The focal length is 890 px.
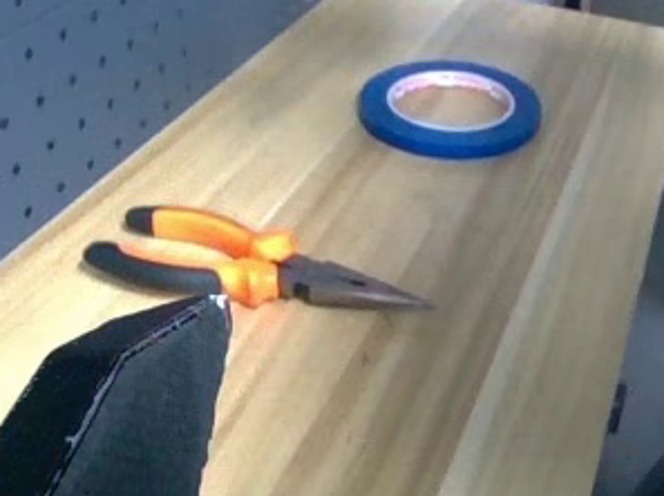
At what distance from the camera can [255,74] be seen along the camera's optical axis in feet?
1.93

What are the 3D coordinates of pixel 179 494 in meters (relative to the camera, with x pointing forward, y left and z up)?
(0.089, 0.015, -0.024)

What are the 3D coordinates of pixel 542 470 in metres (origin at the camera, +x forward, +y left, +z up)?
(0.331, -0.080, -0.086)

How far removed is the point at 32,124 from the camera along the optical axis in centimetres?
43.5

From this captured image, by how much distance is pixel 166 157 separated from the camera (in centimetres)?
50.8

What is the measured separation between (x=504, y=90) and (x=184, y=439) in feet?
1.64

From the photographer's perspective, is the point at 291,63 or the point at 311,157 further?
the point at 291,63

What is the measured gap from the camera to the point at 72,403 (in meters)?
0.07

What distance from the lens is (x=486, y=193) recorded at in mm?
481

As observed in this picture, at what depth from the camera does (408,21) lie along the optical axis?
2.177ft

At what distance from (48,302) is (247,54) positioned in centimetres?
25.5

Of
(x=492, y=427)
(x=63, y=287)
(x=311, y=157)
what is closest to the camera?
(x=492, y=427)

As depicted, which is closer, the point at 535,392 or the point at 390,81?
the point at 535,392

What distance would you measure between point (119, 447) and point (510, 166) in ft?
1.48

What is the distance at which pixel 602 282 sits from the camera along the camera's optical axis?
16.50 inches

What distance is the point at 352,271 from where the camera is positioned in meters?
0.41

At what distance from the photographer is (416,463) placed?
336 mm

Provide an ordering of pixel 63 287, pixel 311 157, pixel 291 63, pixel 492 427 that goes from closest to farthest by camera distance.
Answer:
pixel 492 427, pixel 63 287, pixel 311 157, pixel 291 63

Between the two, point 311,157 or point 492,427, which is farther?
point 311,157

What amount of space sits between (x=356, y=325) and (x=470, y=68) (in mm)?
259

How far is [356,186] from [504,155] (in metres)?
0.09

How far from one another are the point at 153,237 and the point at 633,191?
0.26 m

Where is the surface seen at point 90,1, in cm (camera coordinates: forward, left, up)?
(45.0, 11.7, 12.2)
